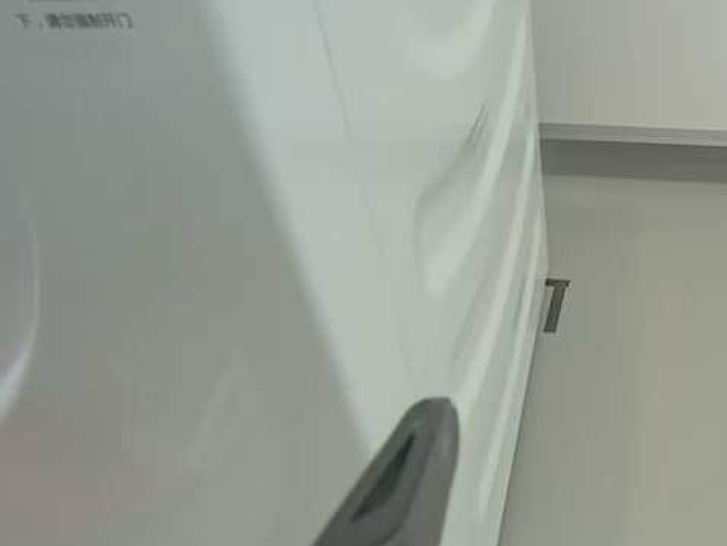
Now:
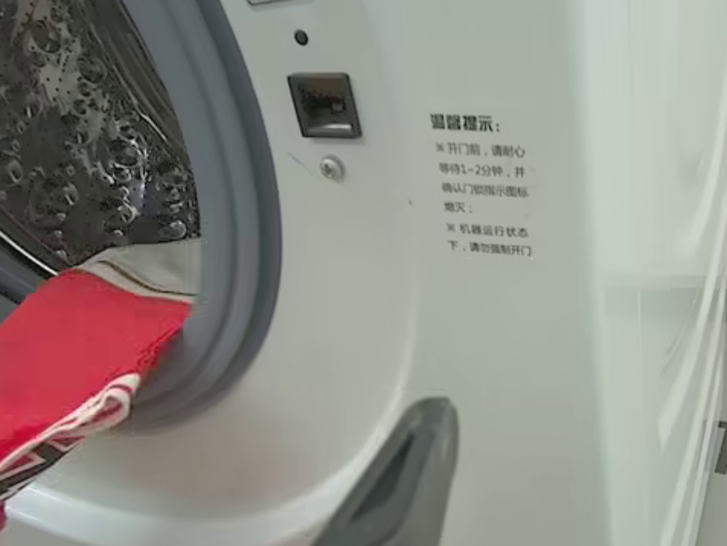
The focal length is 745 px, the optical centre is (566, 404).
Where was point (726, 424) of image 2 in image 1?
[556, 283]
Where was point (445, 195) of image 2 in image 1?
out of view
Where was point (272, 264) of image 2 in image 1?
out of view
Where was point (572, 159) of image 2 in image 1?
out of view
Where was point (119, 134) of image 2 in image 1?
out of view
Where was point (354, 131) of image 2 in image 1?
out of view
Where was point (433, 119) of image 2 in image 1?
out of view
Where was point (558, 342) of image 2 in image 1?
[208, 152]
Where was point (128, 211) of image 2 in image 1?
out of view
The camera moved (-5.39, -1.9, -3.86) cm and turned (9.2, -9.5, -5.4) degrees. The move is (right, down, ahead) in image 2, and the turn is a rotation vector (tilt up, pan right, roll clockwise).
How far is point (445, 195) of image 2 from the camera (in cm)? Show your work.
In image 1: out of view, so can't triangulate
Estimated depth ≈ 24.0 cm
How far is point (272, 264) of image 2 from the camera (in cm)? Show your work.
In image 1: out of view, so can't triangulate
Estimated depth ≈ 30.2 cm
